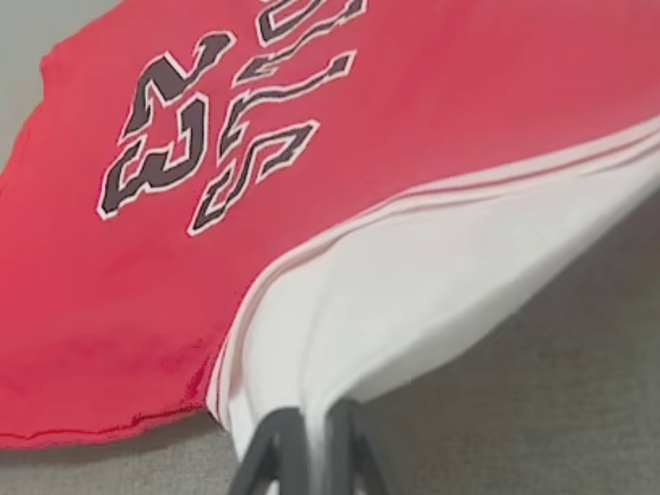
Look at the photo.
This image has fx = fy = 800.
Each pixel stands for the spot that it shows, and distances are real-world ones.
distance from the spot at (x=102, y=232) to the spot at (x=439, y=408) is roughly 8 inches
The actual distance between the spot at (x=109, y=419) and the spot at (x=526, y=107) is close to 7 inches.
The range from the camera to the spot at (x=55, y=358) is 12 inches.
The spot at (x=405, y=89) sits 9 inches from the camera.
